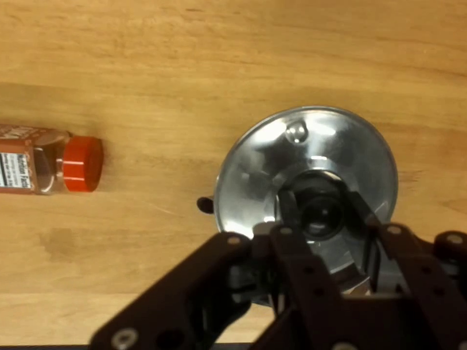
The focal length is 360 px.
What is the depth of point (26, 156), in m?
0.247
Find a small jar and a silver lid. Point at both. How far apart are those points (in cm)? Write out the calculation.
Small jar: at (6, 158), depth ~ 24.7 cm
Silver lid: at (313, 137), depth ~ 17.0 cm
Gap in the image plane ~ 20.0 cm
Depth gap = 24.7 - 17.0 = 7.7 cm
Distance = sqrt(gap in the image plane**2 + depth gap**2) = sqrt(20.0**2 + 7.7**2) = 21.4 cm
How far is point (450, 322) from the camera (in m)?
0.076
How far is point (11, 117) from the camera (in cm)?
27.8
